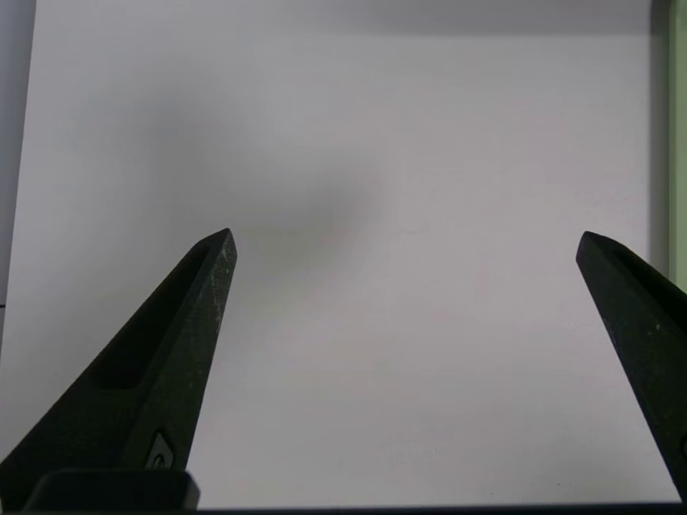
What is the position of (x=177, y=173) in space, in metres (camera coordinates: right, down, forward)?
(-0.111, -0.056, 0.317)

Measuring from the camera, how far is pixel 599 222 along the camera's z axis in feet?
0.898

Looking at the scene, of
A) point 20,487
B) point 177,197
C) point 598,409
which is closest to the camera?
point 20,487

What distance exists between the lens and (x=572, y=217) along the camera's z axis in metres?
0.276

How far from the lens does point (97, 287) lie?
1.043 feet

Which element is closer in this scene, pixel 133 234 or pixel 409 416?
pixel 409 416

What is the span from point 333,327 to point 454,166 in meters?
0.128

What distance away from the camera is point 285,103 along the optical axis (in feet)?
1.019

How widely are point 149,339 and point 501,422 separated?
0.796 ft

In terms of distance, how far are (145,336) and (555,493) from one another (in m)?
0.271

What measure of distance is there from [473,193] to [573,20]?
0.429ft

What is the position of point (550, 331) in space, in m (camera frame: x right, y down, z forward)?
(0.126, 0.045, 0.272)

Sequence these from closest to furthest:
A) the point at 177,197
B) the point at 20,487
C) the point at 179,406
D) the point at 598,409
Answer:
the point at 20,487, the point at 179,406, the point at 598,409, the point at 177,197

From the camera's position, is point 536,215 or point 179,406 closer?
point 179,406

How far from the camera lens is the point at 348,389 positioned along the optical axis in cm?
28.7

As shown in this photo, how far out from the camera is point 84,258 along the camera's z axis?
32.1 centimetres

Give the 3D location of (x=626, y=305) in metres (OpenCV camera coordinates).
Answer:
(0.063, 0.011, 0.098)

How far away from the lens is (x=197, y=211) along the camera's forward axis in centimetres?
31.3

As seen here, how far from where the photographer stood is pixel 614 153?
0.276 meters

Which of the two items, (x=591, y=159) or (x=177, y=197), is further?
(x=177, y=197)

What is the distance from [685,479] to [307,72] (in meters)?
0.296

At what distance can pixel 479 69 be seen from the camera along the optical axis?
0.962 ft

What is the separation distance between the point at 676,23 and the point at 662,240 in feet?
0.445
